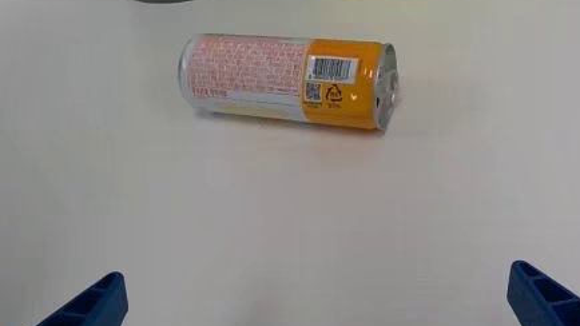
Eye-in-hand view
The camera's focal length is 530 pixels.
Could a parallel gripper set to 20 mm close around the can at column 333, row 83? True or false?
False
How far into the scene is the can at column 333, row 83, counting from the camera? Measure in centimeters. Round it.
30 cm
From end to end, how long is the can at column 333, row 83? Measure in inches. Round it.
5 in
